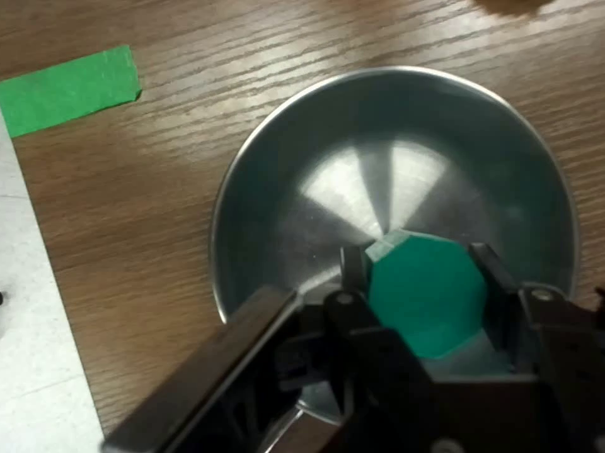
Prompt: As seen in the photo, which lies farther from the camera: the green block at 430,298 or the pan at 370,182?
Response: the pan

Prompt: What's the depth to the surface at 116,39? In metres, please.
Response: approximately 0.204 metres

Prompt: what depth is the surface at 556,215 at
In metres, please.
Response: approximately 0.163 metres

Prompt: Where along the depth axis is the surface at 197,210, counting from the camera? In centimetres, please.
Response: approximately 20.6 centimetres

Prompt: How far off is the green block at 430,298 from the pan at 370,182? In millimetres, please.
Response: approximately 60 millimetres

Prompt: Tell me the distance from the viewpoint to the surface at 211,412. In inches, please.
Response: approximately 3.4 inches

